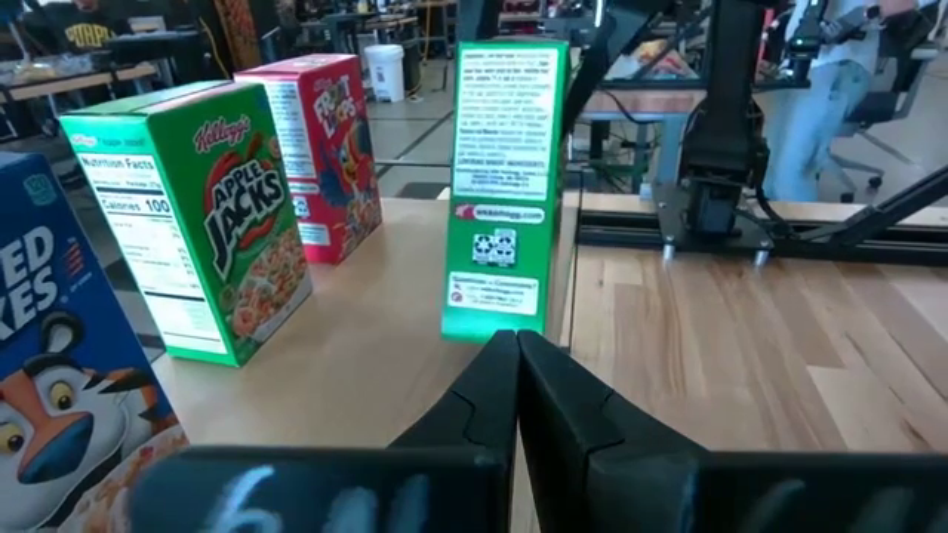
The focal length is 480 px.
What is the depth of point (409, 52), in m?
5.582
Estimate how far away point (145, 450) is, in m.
0.164
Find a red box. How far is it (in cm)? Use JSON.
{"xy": [311, 82], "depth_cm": 26.7}
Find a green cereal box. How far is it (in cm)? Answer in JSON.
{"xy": [175, 147], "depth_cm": 18.5}
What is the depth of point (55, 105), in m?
2.726
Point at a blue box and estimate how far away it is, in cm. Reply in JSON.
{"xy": [91, 427], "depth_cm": 14.3}
